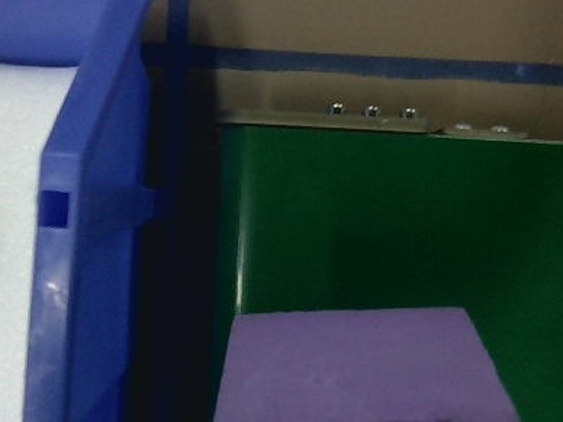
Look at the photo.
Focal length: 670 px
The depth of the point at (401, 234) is 23.2 centimeters.
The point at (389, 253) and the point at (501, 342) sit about 5.1 centimeters from each other.
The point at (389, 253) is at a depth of 23.2 centimeters.
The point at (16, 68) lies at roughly 27.8 centimeters from the camera.
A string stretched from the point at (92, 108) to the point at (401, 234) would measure 11.0 centimeters.
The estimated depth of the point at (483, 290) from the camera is 23.1 centimeters.
